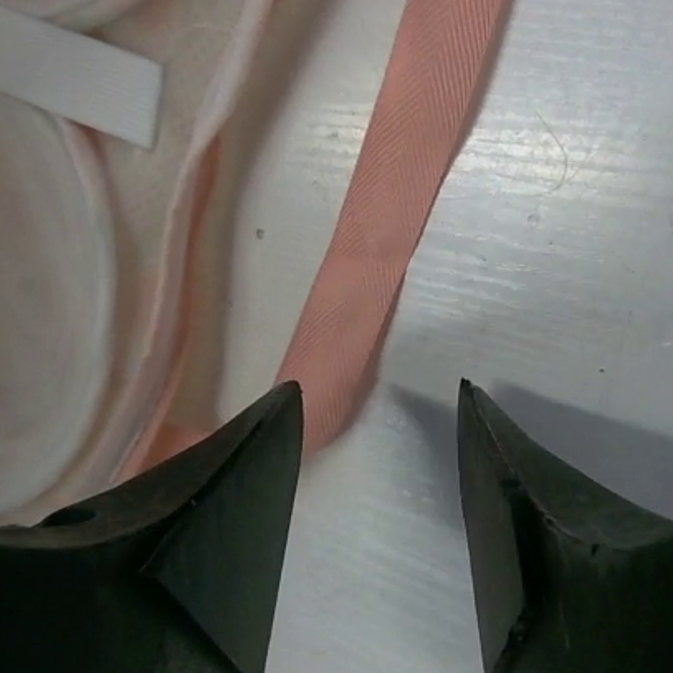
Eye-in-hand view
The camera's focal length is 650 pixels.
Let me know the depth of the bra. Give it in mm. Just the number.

190

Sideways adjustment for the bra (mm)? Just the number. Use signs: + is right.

-98

